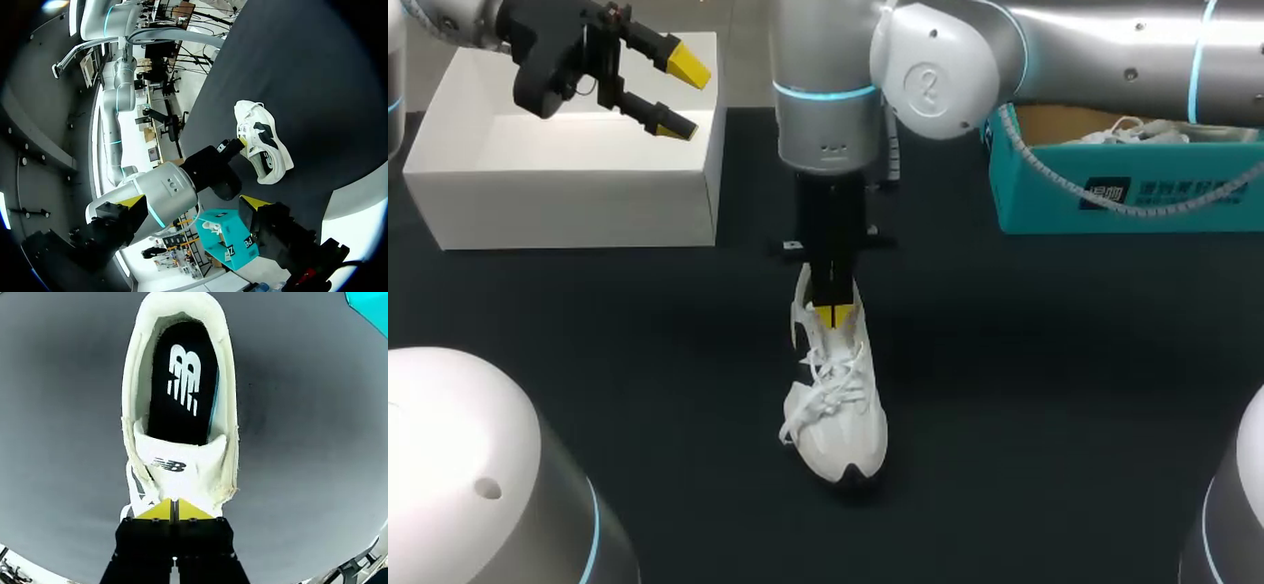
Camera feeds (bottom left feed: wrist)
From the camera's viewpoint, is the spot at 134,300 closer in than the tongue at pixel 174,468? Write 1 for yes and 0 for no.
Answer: 0
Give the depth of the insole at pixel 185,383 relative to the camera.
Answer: 15.7 cm
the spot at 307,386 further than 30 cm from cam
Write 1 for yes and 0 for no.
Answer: 0
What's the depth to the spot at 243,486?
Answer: 24.2 cm
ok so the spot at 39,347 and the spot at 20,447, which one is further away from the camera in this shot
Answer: the spot at 20,447
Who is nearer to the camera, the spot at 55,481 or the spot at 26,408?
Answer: the spot at 26,408
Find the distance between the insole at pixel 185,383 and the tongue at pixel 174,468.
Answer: 7.8 cm
